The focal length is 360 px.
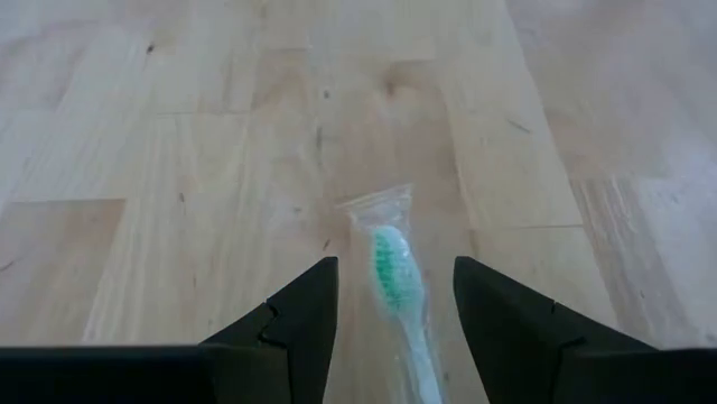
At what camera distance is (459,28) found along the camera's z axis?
7.88 inches

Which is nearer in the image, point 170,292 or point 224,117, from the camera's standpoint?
point 170,292

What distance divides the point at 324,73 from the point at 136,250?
0.383 feet

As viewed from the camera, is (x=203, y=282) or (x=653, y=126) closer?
(x=203, y=282)

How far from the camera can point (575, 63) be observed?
7.35 inches

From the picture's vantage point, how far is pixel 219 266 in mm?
134

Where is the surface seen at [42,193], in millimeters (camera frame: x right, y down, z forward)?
(-133, -5, 150)

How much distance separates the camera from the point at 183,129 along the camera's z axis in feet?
0.544

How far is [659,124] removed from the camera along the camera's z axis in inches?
6.56

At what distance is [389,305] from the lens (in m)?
0.127

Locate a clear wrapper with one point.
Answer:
(394, 279)

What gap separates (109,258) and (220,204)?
45 mm

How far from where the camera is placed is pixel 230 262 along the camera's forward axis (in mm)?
135

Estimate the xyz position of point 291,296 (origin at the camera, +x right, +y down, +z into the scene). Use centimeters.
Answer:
(-1.5, 2.0, 7.8)

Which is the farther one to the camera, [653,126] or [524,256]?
[653,126]

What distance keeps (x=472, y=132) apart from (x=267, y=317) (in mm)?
129

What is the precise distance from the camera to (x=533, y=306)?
0.073m

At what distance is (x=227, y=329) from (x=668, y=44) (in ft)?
0.833
